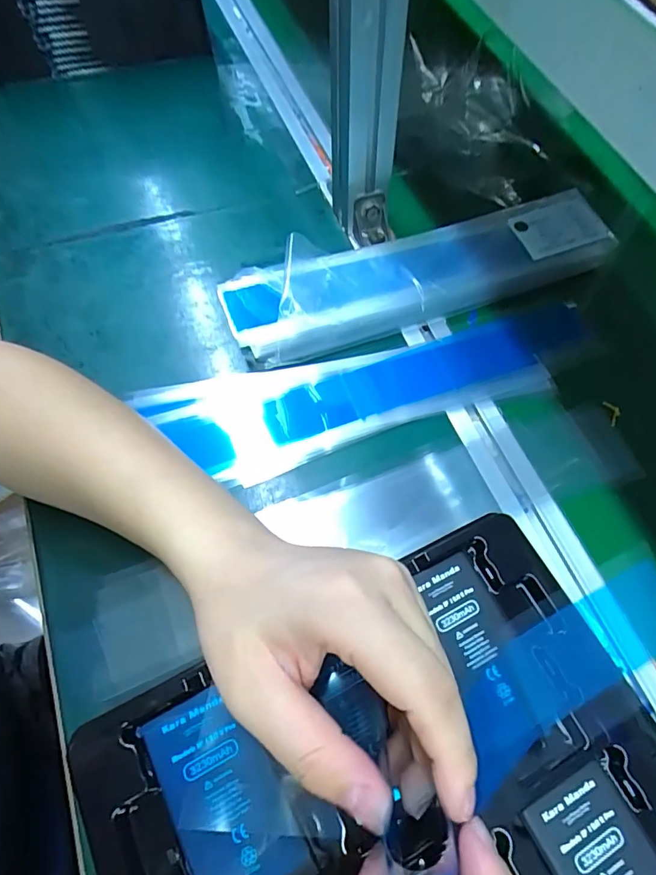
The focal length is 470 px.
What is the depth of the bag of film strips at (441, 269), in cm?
39.4
